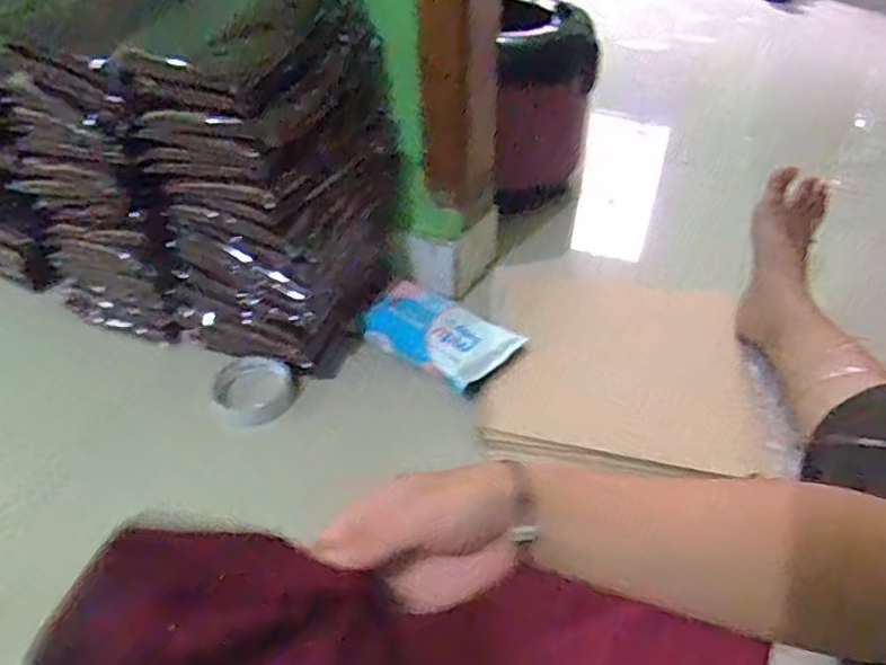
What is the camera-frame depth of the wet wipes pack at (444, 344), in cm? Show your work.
Edge pixels: (373, 304), (499, 367)
Actual span across the view ≈ 16.1 cm
Span in pixels = √((499 − 373)² + (367 − 304)²) = 141 px
Focal length ≈ 680 px
Distance = focal length × actual span / span in pixels = 680 × 16.1 / 141 = 77.6 cm
